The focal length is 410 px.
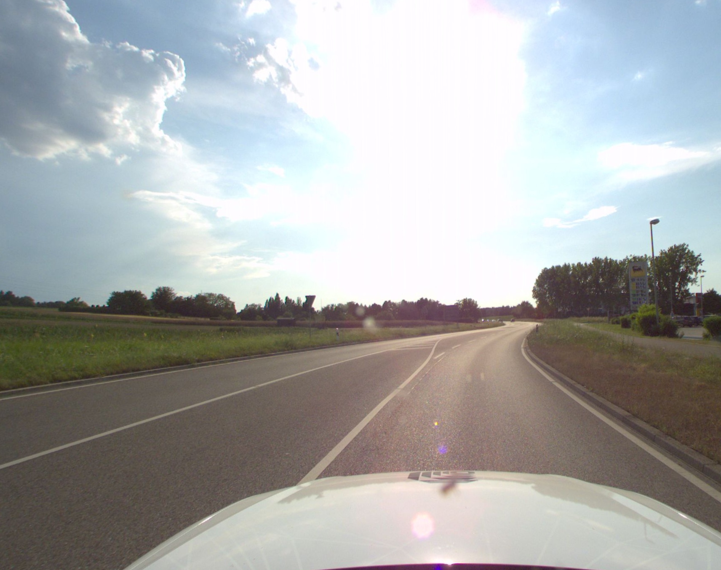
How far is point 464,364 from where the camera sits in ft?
44.1

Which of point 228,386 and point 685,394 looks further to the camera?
point 228,386

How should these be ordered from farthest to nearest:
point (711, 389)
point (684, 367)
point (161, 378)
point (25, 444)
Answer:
point (161, 378), point (684, 367), point (711, 389), point (25, 444)

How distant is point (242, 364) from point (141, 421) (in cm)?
894

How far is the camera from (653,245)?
25.5 metres

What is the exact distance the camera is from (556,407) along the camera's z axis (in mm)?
6405

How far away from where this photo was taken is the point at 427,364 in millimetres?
13898

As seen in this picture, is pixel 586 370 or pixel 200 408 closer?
pixel 200 408

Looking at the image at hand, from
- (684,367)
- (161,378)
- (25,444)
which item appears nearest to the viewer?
(25,444)

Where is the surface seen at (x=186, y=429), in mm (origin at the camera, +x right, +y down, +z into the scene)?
(-2365, 2022, 6153)

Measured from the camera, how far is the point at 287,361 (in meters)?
16.4

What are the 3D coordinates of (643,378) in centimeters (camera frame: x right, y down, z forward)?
(620, 199, 785)

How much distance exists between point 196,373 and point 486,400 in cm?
907

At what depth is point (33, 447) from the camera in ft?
18.3

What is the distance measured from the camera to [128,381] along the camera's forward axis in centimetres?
1162

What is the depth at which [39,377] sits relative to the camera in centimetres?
1064

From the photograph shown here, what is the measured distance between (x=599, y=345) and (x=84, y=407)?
16.1 metres

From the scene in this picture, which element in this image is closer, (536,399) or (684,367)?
(536,399)

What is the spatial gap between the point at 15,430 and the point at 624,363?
12393 mm

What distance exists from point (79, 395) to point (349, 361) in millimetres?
8062

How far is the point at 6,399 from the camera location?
922cm

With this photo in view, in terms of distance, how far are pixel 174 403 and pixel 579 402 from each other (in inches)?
294

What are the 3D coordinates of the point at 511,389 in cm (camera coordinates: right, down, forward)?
(332, 224, 833)
